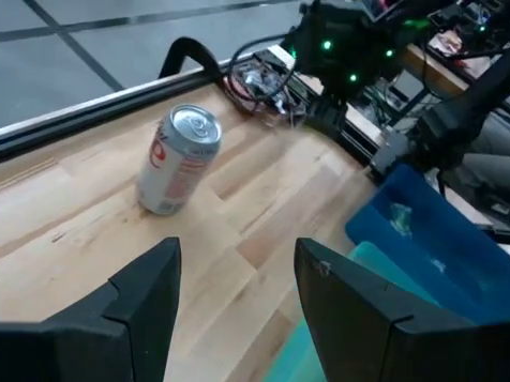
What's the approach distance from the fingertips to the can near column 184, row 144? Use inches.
9.0
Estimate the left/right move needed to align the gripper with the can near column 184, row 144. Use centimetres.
left: 3.5
